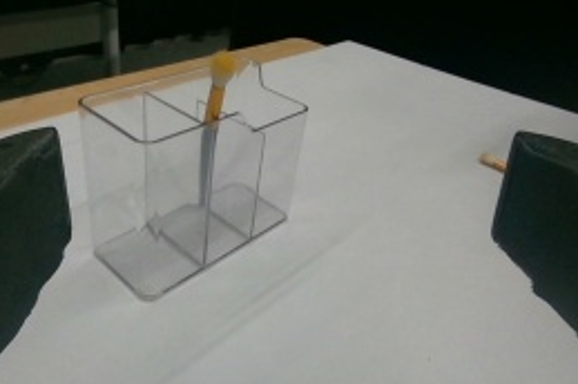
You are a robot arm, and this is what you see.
Question: Let me know the depth of the box located at (193, 181). Report lengths in inches. Answer in a sentence.
Answer: From the lens, the box located at (193, 181) is about 9.8 inches away.

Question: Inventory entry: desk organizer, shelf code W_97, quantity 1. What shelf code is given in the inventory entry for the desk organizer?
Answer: The shelf code is W_97.

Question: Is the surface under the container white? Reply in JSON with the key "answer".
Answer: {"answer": "yes"}

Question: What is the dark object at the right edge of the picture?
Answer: It looks like one of the gripper's fingers.

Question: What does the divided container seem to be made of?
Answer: It seems to be made of clear plastic.

